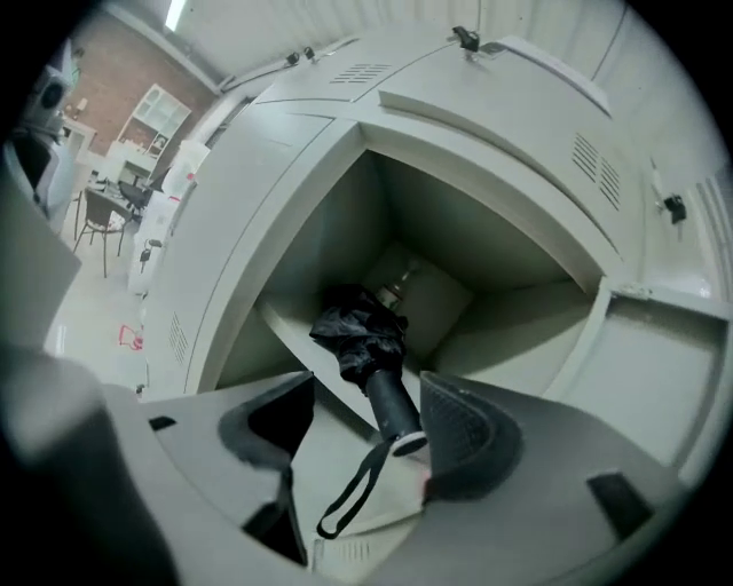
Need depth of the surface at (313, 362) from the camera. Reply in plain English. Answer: Maybe 168 millimetres.
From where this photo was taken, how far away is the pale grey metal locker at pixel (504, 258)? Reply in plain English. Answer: The pale grey metal locker at pixel (504, 258) sits about 203 millimetres away.
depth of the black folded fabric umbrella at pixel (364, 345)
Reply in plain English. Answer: The depth is 158 millimetres.
